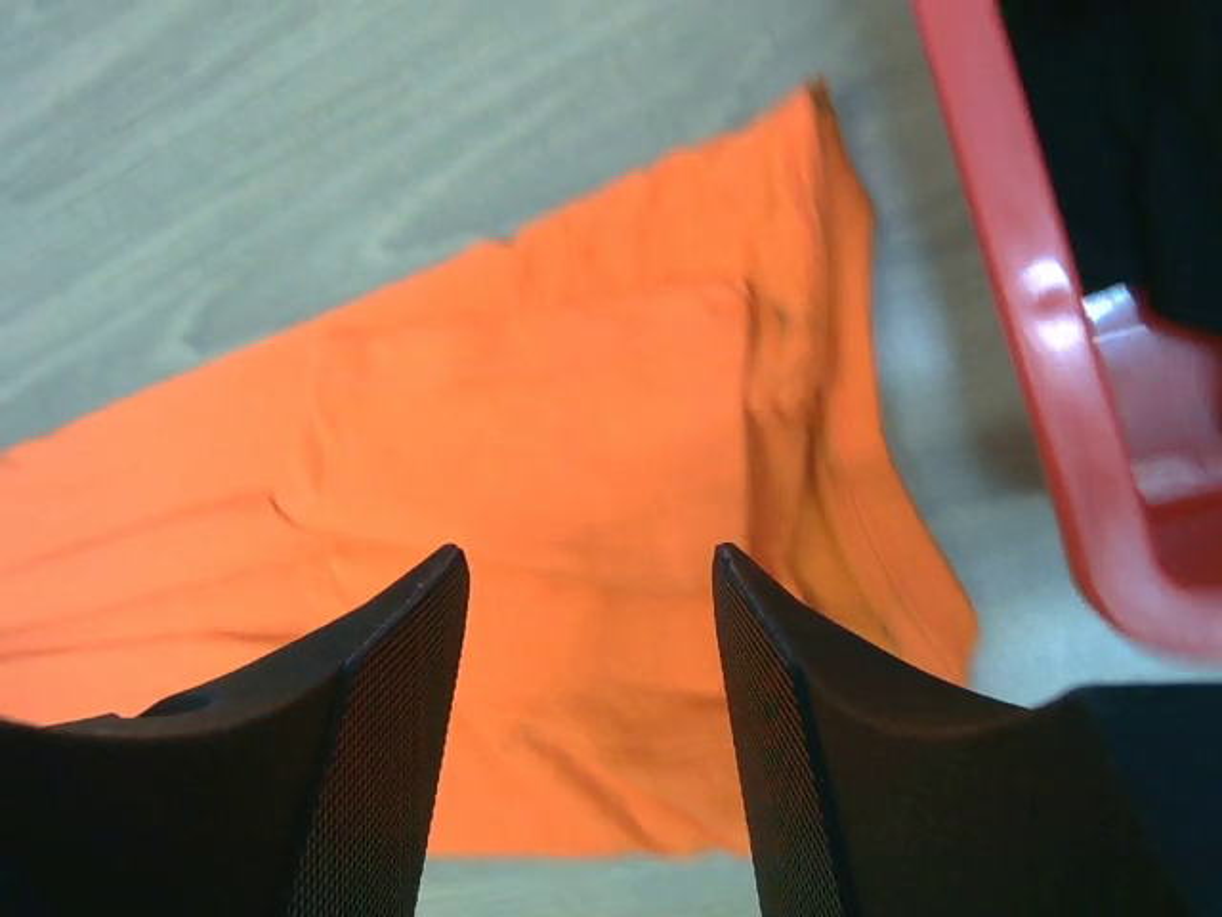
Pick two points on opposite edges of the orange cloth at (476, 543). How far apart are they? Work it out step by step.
Actual span ≈ 22.3 cm
Opposite edges: (365, 299), (618, 852)
Apparent span = sqrt((618 - 365)^2 + (852 - 299)^2) = 608 px
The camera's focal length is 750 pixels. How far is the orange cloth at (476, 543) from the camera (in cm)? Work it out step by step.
Distance = focal length * actual span / apparent span = 750 * 22.3 / 608 = 27.5 cm
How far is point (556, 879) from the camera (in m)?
0.279
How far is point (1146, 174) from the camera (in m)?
0.184
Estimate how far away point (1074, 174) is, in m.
0.194
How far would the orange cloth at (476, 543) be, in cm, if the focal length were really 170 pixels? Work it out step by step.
Distance = focal length * actual span / apparent span = 170 * 22.3 / 608 = 6.2 cm
